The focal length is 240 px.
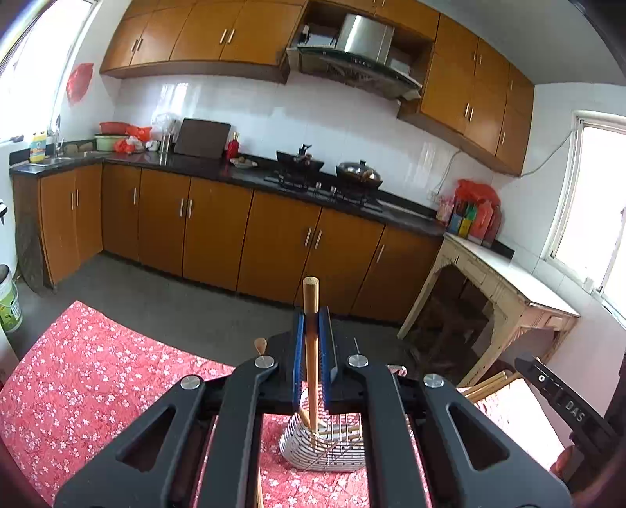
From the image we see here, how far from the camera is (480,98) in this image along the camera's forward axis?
1.154 metres

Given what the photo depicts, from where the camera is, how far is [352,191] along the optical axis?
59.52 inches

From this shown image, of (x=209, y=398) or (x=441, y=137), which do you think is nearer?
(x=209, y=398)

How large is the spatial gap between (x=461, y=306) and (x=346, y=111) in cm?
156.1

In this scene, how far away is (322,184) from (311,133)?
0.481 m

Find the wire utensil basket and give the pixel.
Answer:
(325, 449)

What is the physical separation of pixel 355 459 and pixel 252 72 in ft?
6.301

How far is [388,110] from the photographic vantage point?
155.9 cm

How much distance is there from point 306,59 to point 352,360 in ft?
5.459

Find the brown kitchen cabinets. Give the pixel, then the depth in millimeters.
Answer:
[274, 250], 1373 millimeters

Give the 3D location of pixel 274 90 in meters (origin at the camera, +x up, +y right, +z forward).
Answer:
(1.221, -0.286, 1.483)

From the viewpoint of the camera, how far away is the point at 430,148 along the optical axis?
1671mm

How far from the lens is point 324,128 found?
1615mm

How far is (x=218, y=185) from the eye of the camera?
120.4cm

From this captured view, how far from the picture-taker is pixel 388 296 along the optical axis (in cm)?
153.6

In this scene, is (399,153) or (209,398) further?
(399,153)

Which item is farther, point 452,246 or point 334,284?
point 334,284

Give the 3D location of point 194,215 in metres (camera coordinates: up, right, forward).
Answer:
(0.221, -0.681, 1.263)

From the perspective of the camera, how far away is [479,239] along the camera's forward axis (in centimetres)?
158.6
